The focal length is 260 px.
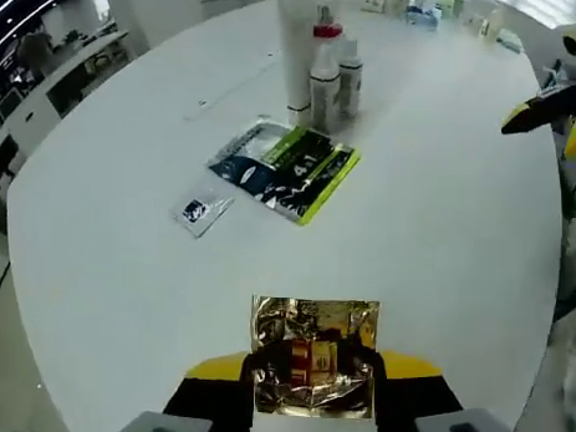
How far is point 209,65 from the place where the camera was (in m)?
0.50

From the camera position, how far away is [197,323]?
216mm

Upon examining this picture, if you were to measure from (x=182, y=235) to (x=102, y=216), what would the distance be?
0.15 meters

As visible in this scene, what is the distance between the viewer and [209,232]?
269mm

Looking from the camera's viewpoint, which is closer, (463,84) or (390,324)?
(390,324)

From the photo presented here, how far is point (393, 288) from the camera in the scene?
21.2 centimetres

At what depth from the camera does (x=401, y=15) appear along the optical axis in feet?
2.20

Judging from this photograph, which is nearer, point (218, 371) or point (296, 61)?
point (218, 371)

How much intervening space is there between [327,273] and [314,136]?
0.597 ft

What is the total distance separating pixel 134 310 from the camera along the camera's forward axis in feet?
0.75

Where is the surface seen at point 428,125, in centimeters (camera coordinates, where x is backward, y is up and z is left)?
(-32.7, 13.6, -20.1)

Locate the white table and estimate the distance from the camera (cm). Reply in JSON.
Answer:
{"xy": [434, 230], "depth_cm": 23.8}

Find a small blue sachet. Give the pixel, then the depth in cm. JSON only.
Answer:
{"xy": [199, 211], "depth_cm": 28.5}

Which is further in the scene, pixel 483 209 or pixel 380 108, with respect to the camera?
pixel 380 108

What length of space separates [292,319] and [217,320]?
139mm

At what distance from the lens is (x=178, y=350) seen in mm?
204

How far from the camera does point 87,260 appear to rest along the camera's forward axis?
0.885 ft

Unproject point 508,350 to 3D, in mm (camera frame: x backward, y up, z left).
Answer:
(-162, -128, -213)

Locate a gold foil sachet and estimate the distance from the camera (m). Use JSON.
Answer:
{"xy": [314, 342], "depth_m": 0.099}

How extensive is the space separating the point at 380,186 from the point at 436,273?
4.43 inches
